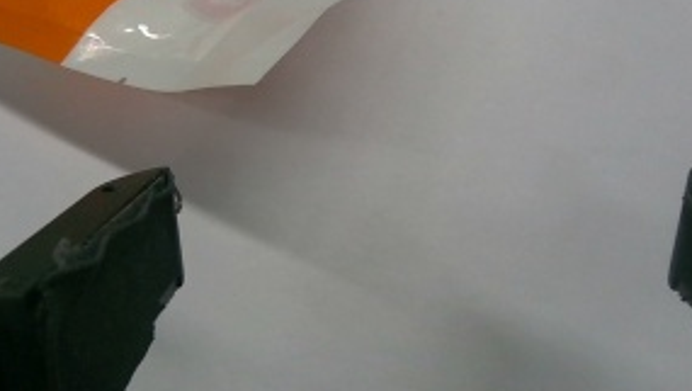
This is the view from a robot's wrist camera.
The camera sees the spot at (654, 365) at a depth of 5.3 in.
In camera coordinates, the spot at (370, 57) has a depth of 6.7 in.
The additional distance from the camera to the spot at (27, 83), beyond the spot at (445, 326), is 1.1 in.
